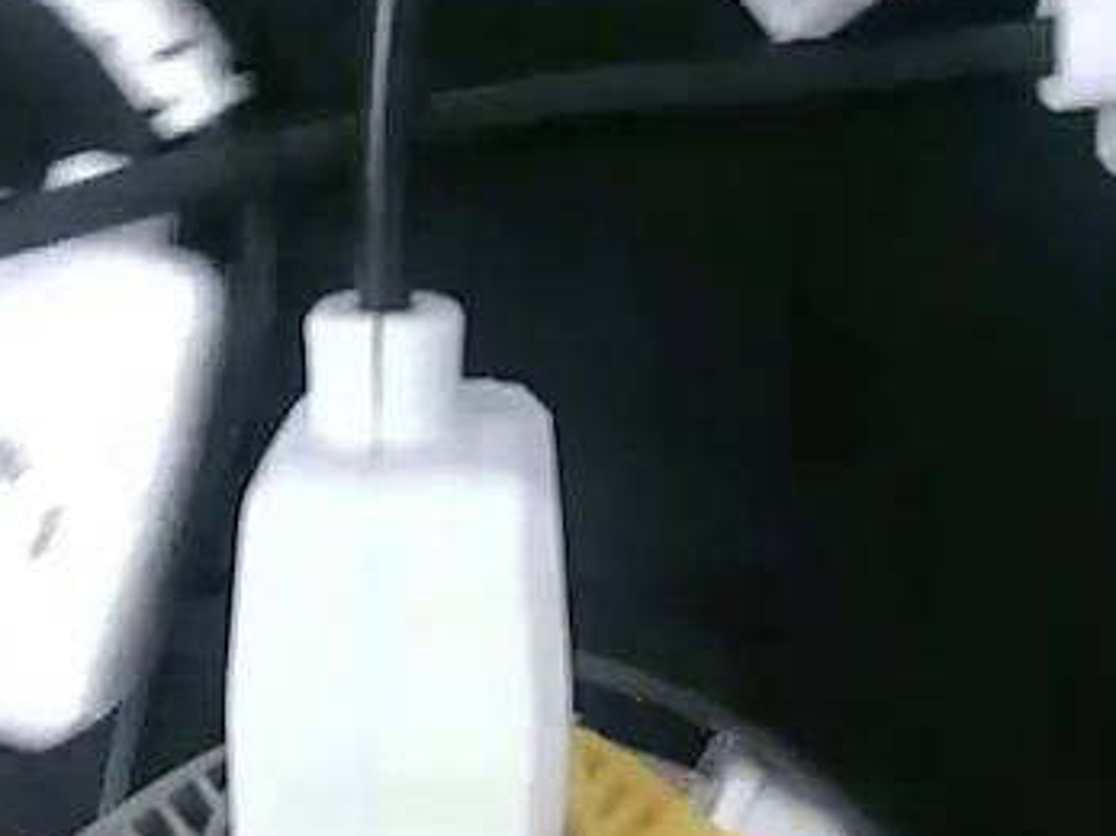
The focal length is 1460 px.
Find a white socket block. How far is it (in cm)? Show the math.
Location: (400, 708)
Edges: (229, 728), (567, 728)
Size in pixels = 567 - 229 = 338 px
Real size ≈ 2.5 cm
Distance = focal length · real size / size in pixels = 1460 · 2.5 / 338 = 10.8 cm
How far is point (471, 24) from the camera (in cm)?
14.5
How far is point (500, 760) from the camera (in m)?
0.10
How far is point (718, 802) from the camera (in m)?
0.16
